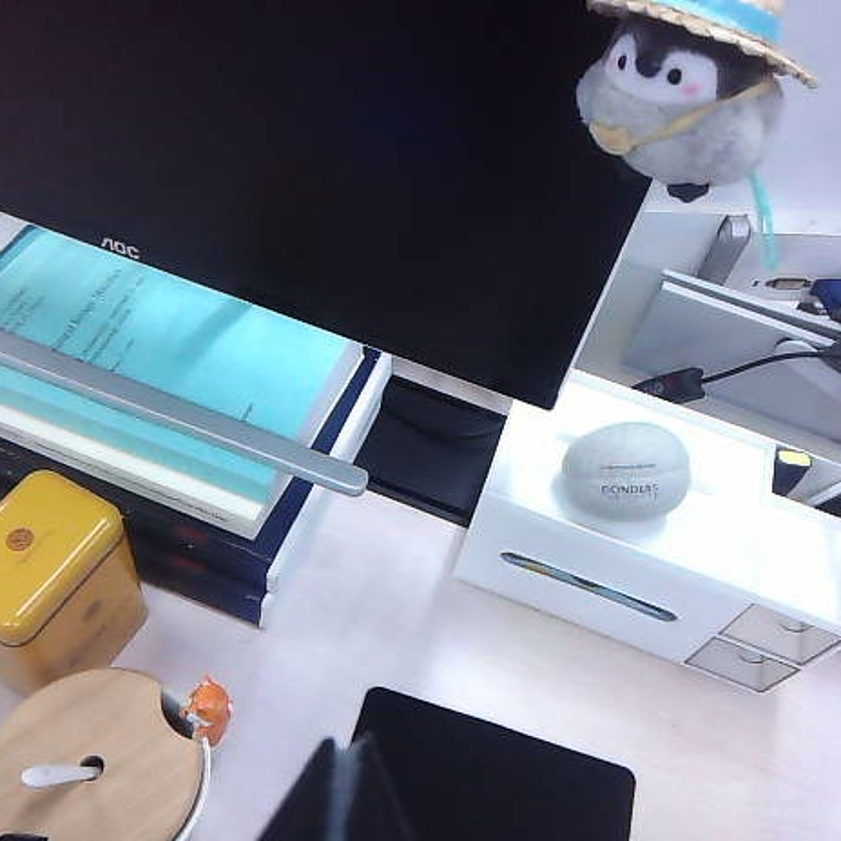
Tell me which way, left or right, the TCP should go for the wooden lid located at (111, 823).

left

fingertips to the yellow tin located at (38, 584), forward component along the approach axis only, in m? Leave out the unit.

0.244

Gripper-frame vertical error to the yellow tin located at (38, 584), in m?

0.197 down

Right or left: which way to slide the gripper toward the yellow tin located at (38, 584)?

left

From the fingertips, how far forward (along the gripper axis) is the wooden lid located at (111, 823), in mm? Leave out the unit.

176

